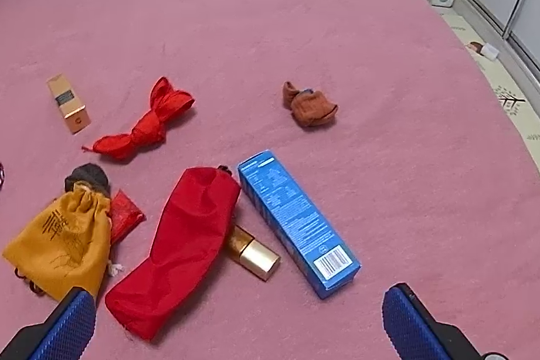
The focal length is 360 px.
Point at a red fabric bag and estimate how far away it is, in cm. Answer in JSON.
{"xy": [197, 220], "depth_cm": 37.7}
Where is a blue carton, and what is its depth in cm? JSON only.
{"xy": [307, 237], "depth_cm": 36.7}
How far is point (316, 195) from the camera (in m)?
0.442
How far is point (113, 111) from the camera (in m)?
0.537
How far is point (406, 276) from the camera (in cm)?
37.9
